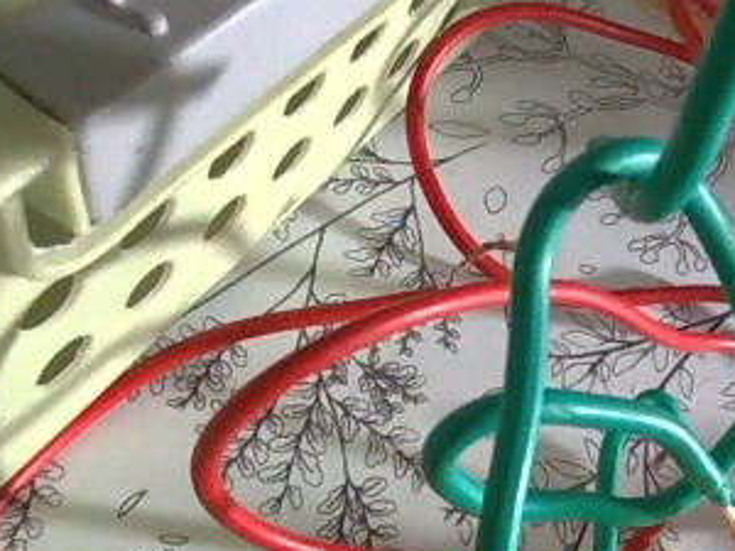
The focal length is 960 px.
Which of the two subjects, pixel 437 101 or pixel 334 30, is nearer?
pixel 334 30

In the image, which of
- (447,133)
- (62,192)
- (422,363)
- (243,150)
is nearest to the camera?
(62,192)

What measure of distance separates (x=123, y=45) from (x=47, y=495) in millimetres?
86

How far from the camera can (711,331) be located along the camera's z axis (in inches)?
6.71

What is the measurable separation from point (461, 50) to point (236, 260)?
7.1 cm

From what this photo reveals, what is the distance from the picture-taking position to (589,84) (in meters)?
0.198

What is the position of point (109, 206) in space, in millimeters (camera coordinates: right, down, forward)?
(-20, -6, 82)

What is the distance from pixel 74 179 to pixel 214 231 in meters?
0.067

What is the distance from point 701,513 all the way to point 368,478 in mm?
56

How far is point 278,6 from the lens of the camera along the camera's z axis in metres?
0.084

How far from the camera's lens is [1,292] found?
0.102 metres

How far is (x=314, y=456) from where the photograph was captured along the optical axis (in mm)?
149

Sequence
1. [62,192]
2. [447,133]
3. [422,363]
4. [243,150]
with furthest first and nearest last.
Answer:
[447,133] → [422,363] → [243,150] → [62,192]

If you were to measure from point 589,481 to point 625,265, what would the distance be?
4.4 cm

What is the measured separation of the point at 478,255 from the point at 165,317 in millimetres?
53

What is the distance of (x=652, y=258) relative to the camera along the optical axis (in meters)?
0.178

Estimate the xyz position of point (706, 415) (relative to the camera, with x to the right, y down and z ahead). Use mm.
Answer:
(60, 25, 162)

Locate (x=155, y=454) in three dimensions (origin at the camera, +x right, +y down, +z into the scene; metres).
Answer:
(-0.030, 0.026, 0.147)

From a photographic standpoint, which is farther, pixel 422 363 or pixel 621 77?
pixel 621 77

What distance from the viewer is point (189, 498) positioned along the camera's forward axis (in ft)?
0.472

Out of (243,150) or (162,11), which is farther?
(243,150)

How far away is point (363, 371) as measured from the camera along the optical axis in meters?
0.158

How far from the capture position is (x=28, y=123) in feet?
0.235
